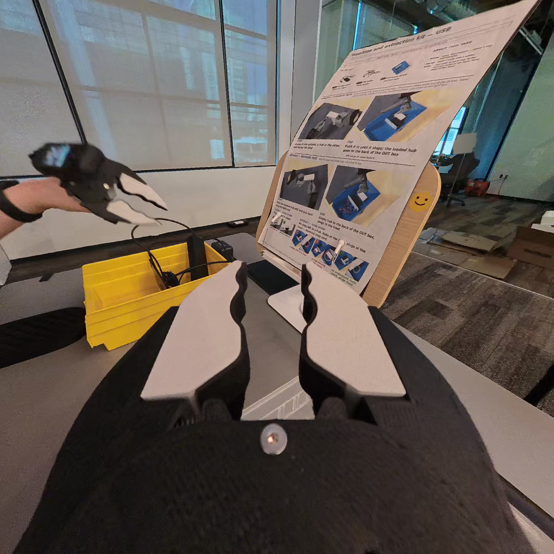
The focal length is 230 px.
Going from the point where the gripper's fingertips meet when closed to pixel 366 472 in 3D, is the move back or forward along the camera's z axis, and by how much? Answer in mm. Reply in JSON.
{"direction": "back", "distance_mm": 100}

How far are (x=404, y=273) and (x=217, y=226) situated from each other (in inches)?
95.17

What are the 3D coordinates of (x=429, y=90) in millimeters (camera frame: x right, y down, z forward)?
(207, -254, 316)

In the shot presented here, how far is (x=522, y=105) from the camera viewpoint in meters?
4.55

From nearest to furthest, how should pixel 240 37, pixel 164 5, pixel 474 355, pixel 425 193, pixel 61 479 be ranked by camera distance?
pixel 61 479, pixel 425 193, pixel 474 355, pixel 164 5, pixel 240 37

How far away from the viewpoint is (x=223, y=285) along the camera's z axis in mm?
106

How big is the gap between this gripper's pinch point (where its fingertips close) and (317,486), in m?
0.11

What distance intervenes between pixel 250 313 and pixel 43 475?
383 mm

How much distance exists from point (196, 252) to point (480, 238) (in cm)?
361.7

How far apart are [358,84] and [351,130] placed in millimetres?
106

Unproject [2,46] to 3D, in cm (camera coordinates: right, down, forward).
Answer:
(-207.8, -174.4, 175.9)

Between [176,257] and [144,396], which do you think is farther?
[176,257]

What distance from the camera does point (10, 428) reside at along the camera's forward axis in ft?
1.07

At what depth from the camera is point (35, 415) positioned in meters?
0.34

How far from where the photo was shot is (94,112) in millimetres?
2181

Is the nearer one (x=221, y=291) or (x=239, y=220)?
(x=221, y=291)

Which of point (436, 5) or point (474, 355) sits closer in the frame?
point (474, 355)

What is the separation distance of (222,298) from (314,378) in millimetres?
49

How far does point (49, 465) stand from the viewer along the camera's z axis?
292 millimetres

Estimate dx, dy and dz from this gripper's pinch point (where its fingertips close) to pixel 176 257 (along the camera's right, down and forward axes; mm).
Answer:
(-278, -48, 500)

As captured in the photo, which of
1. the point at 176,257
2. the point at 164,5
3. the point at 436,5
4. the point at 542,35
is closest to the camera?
the point at 176,257

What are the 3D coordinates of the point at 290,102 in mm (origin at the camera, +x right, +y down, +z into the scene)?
(183, -2382, 3174)

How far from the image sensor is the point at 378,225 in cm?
33.1

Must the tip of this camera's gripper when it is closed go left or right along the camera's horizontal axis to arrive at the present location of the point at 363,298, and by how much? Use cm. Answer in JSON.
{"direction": "right", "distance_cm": 12.8}

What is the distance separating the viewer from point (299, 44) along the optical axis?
2814 mm

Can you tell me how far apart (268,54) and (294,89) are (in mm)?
480

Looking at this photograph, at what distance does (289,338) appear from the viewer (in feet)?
1.59
